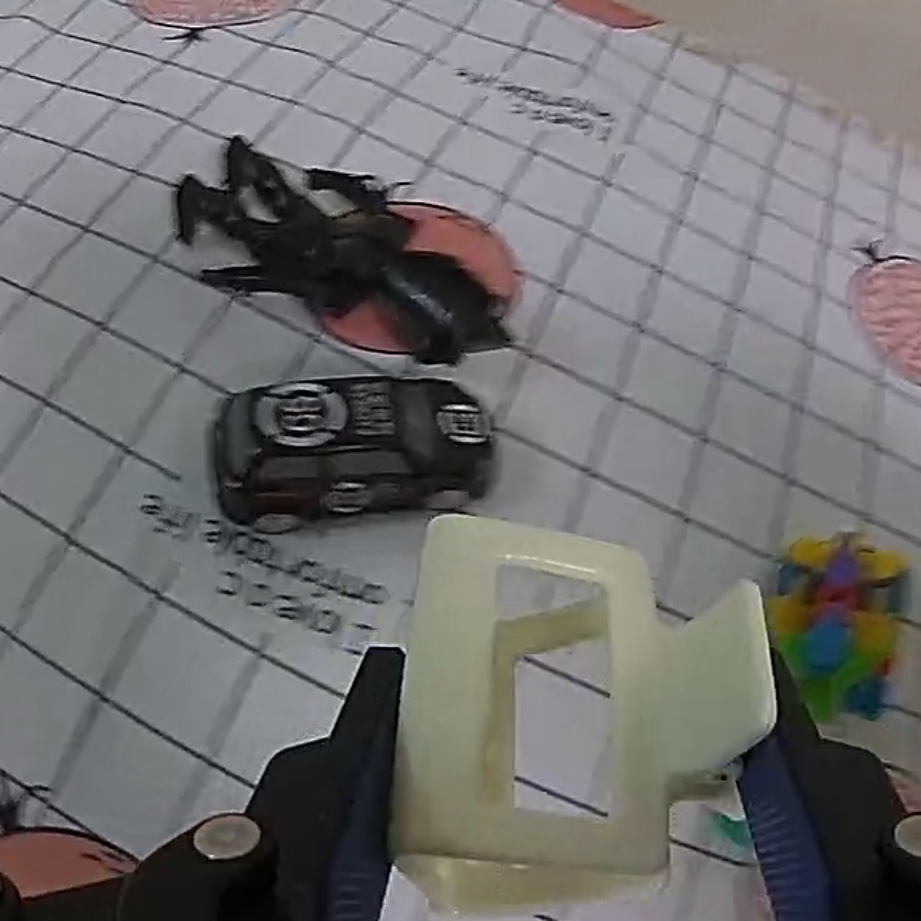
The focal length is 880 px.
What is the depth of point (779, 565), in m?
0.252
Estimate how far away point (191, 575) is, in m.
0.203
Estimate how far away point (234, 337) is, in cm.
24.2
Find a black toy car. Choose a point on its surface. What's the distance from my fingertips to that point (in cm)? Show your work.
Where the fingertips would meet: pixel (563, 675), depth ≈ 13.1 cm
Black toy car: pixel (301, 448), depth ≈ 19.9 cm
Forward = object depth − fingertip depth = 19.9 − 13.1 = 6.8 cm
Right of the fingertips ≈ -6.1 cm
Down from the fingertips ≈ -3.4 cm
Straight-line distance = √(forward² + right² + down²) = √(6.8² + (-6.1)² + (-3.4)²) = 9.7 cm
